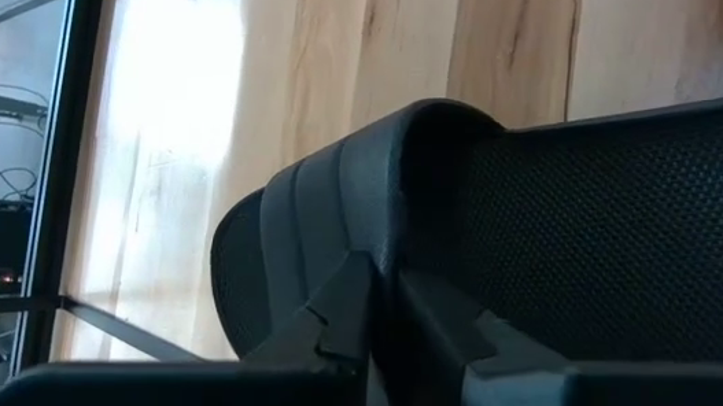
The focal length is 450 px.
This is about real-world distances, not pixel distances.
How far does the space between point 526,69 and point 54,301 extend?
39.6 centimetres

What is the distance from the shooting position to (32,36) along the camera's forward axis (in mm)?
2705

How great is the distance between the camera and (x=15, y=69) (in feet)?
9.289

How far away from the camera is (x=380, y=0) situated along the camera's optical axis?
20.4cm

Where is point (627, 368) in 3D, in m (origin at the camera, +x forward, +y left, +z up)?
(0.037, -0.022, -0.013)

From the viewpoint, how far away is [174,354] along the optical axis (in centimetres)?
27.0

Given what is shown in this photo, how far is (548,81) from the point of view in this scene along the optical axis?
160 mm

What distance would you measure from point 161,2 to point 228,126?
0.442ft

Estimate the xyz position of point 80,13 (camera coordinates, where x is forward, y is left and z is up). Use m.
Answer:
(0.365, 0.240, 0.162)

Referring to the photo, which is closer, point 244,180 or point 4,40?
point 244,180

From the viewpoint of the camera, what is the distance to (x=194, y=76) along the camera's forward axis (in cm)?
28.5

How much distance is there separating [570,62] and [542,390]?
0.476ft

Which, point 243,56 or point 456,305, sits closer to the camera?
point 456,305

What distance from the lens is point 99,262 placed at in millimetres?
334

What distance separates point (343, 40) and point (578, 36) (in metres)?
0.106

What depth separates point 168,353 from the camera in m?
0.275

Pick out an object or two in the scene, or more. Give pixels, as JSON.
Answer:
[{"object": "black ribbed slide sandal", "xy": [482, 222]}]

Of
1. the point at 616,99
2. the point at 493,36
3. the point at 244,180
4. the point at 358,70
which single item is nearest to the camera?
the point at 616,99
